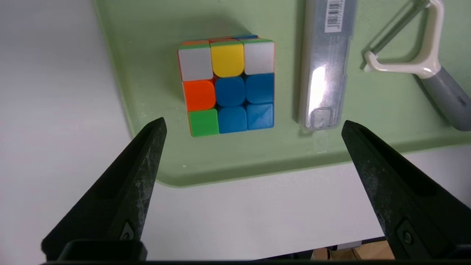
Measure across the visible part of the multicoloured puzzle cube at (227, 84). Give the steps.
True size ≈ 5.4 cm
Endpoints: (183, 89), (274, 79)
Size in the image = √((274 − 183)² + (89 − 79)²) = 92 px
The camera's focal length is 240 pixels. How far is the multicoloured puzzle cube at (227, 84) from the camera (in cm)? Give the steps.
Depth = focal length × true size / size in the image = 240 × 5.4 / 92 = 14.1 cm
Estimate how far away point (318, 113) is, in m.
0.20
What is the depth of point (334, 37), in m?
0.18
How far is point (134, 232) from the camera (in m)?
0.08
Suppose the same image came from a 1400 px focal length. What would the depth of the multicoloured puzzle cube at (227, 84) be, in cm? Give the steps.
Depth = focal length × true size / size in the image = 1400 × 5.4 / 92 = 82.2 cm
